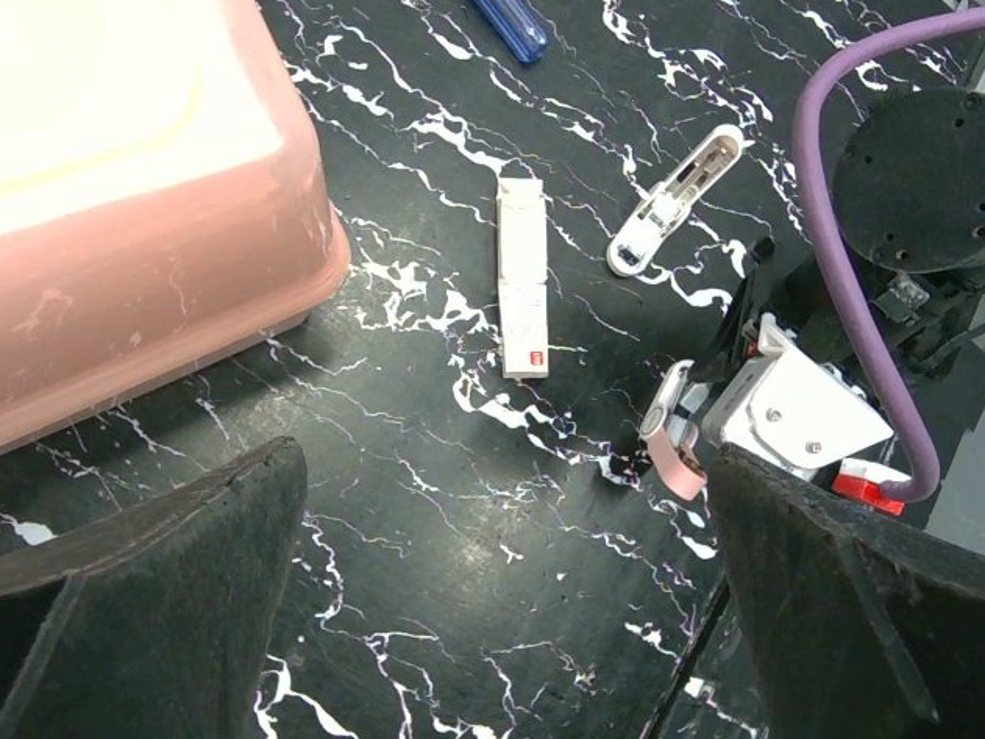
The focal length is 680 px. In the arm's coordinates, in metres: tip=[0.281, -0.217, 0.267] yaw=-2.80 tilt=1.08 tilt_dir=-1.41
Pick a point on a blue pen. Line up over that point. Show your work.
Blue pen: pixel (506, 19)
Where the gripper would land: (373, 473)
Offset right in the image ≈ 0.073 m
Offset up in the image ≈ 0.295 m
Image right, in the arm's axes = (cos(yaw), sin(yaw)) = (cos(-2.80), sin(-2.80)) = (-0.942, -0.335)
Image up, in the arm's axes = (-sin(yaw), cos(yaw)) = (0.335, -0.942)
Move = offset right · image right + offset up · image up = 0.073 · (-0.942, -0.335) + 0.295 · (0.335, -0.942) = (0.030, -0.302) m
New position = tip + move = (0.281, -0.217) + (0.030, -0.302) = (0.311, -0.519) m
Distance to move = √(0.030² + (-0.302)²) = 0.303 m
Lined up to begin with (within 0.02 m)? 0.303 ≥ 0.02, so no
